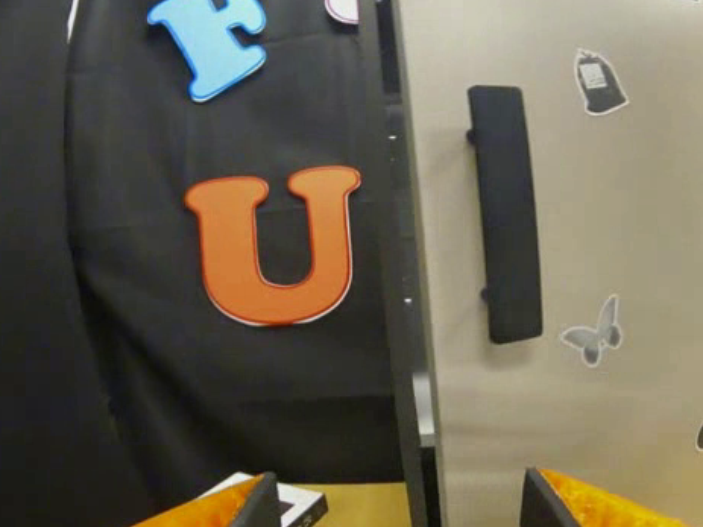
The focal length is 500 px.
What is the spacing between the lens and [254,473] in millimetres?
844

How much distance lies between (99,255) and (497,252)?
79.2 centimetres

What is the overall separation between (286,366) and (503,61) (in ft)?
2.245

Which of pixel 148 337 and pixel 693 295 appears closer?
pixel 693 295

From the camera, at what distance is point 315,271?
0.804m

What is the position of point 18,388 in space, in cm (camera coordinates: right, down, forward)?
(-56.4, 23.0, 64.8)

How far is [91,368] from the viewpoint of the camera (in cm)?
79.1

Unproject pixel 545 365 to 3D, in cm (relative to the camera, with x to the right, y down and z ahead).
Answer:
(11.7, 7.1, 27.3)

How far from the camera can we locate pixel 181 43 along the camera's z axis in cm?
81.9

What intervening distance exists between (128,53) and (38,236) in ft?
1.439

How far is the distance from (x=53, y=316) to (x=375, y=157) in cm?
70.1

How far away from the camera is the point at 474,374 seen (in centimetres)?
26.6

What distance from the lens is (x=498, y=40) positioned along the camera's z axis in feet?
0.832

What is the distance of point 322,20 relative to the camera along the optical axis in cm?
79.8

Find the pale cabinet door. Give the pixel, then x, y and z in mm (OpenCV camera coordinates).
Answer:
(598, 217), at (152, -32, 270)

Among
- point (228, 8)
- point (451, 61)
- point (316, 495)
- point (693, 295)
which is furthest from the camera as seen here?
point (228, 8)

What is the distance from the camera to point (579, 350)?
0.902ft
